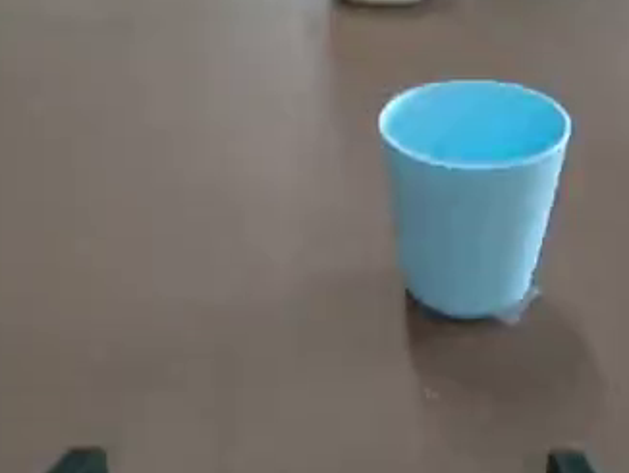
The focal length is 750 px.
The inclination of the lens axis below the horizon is 37 deg.
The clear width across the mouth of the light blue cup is 3 in.
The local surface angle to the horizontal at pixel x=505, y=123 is 73 deg.
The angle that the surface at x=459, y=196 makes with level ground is 88 deg.
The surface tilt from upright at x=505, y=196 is 2 deg.
